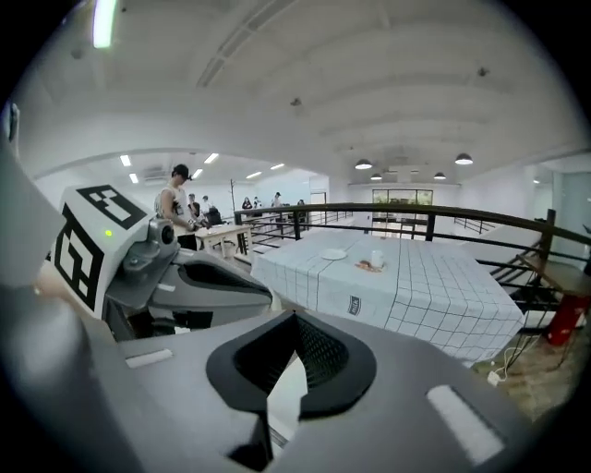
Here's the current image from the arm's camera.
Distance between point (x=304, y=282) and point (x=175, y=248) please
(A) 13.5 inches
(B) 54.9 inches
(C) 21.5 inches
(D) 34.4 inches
(C) 21.5 inches
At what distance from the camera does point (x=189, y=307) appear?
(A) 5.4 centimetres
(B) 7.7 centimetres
(B) 7.7 centimetres
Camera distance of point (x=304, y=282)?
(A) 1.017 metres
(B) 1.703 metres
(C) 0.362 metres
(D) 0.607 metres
(D) 0.607 metres
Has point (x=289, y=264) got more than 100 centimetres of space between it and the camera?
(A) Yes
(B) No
(B) No
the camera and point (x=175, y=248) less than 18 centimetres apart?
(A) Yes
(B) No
(A) Yes
